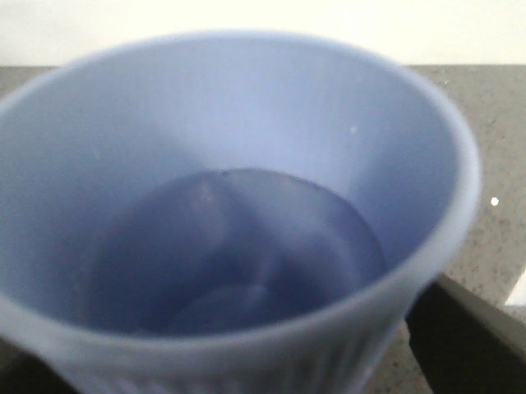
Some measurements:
Prompt: Sideways adjustment for the light blue cup at (136,116)?
Response: In the left-right direction, the light blue cup at (136,116) is displaced from the claw by 34 millimeters left.

Prompt: tcp to the light blue cup at (136,116) along the approach axis, how far
Response: Counting only the direction the gripper points, the light blue cup at (136,116) is ahead of the jaw tips by 7 millimeters.

Prompt: From the gripper's perspective, how far above or below its aim is the light blue cup at (136,116)?
Response: Seen from the wrist camera, the light blue cup at (136,116) sits off the gripper axis vertically, at 52 millimeters up.

